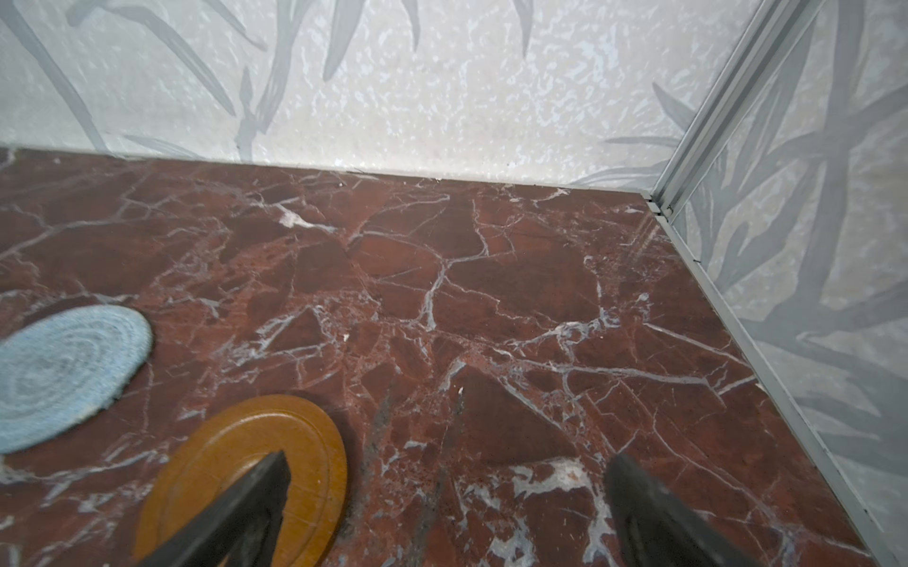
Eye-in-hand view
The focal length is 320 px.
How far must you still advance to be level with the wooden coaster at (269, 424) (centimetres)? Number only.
8.9
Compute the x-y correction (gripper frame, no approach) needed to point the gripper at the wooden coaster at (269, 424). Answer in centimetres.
11.0 left and 8.3 down
